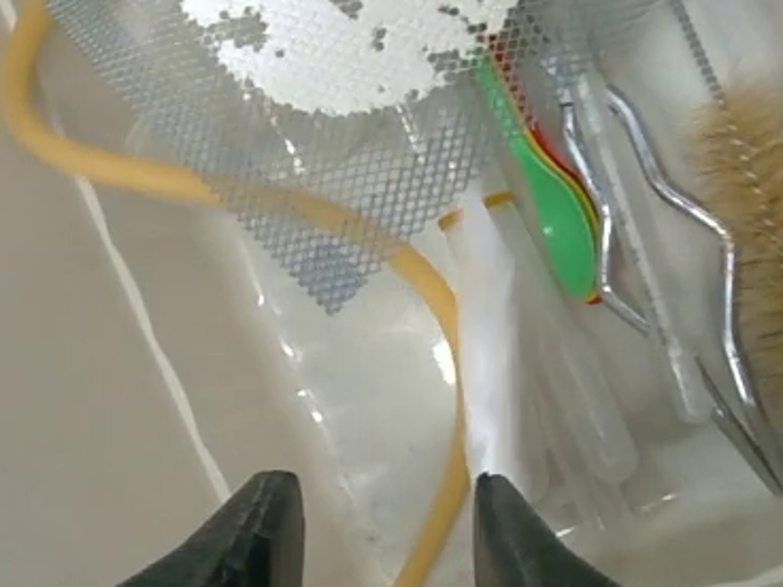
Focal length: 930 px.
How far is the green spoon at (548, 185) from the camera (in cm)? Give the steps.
Physical span ≈ 5.9 cm
Opposite edges: (504, 77), (593, 295)
Span in the image = √((593 − 504)² + (295 − 77)²) = 235 px
Distance from the camera = focal length × physical span / span in the image = 930 × 5.9 / 235 = 23.3 cm
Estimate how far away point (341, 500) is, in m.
0.292
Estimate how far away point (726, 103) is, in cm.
21.9
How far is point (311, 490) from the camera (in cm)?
28.9
